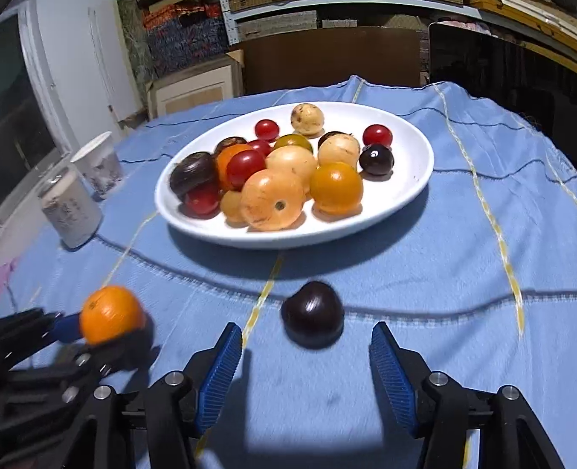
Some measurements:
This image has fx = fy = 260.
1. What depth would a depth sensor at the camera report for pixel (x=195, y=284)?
about 17.6cm
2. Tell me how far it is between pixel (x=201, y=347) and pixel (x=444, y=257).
about 16.6cm
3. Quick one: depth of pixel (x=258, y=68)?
about 109.9cm
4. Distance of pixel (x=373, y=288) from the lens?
about 15.0cm
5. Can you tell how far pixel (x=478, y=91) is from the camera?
about 185.0cm
